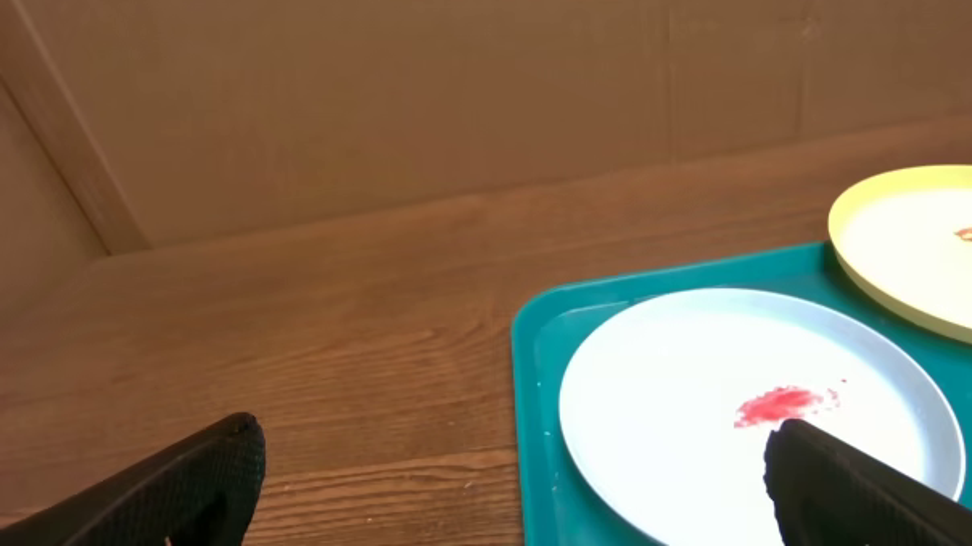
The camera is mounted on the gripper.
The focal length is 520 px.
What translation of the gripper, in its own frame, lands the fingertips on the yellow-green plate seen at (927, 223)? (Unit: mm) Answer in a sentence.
The gripper should go 298 millimeters right, 70 millimeters down and 279 millimeters forward.

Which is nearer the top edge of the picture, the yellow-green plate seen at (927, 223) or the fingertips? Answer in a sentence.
The yellow-green plate seen at (927, 223) is closer to the top edge than the fingertips.

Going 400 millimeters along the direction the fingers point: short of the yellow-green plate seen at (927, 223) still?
No.

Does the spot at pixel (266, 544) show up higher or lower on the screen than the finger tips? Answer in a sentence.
The spot at pixel (266, 544) is lower in the image.

